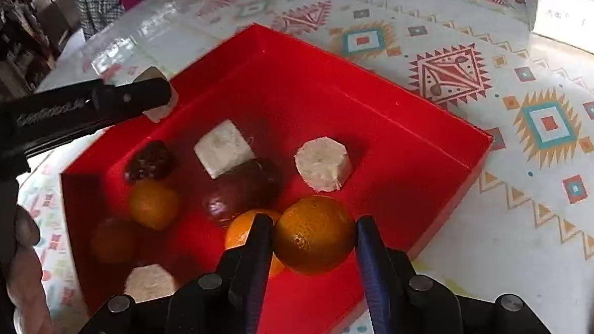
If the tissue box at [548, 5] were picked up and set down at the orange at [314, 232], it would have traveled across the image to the left.
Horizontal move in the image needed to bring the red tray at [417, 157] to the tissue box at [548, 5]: right.
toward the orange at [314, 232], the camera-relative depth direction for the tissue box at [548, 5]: closer
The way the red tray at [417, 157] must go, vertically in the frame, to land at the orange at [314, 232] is down.
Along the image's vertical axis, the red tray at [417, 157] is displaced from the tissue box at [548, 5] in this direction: down.
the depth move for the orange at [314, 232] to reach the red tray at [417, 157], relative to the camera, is farther
